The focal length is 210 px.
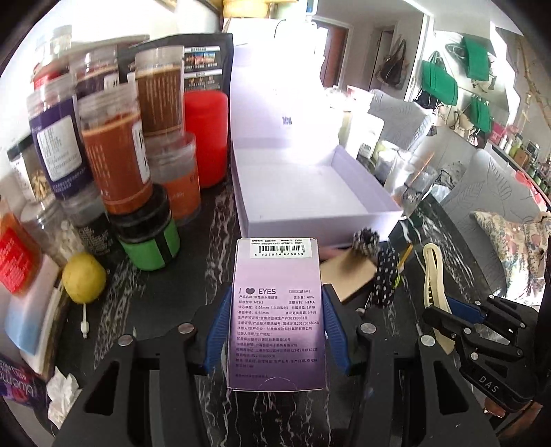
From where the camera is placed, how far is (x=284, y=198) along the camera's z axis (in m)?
0.333

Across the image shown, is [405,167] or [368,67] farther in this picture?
[368,67]

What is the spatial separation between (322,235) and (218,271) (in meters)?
0.130

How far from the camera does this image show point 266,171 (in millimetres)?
384

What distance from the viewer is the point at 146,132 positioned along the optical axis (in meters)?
0.189

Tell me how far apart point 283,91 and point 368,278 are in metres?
0.409

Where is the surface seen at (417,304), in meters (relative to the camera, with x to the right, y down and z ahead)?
(0.191, 0.095, 0.224)

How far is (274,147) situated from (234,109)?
11.4cm

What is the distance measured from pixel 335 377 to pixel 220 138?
340 millimetres

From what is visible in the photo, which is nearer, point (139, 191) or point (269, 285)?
point (269, 285)

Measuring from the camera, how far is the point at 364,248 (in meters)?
0.204

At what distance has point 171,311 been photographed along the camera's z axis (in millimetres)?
189

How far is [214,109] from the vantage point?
0.251 m

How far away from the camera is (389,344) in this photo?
6.4 centimetres

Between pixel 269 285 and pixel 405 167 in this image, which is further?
pixel 405 167

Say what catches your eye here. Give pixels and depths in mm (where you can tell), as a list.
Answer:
- red canister (206, 137): 268 mm
- clip (434, 281): 151 mm
- lemon (84, 280)
- open white gift box (310, 192): 355 mm
- green-banded jar (148, 237): 184 mm

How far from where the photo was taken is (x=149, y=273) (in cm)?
21.5

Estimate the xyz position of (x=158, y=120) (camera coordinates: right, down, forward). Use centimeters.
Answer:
(-12.6, -12.3, 18.2)
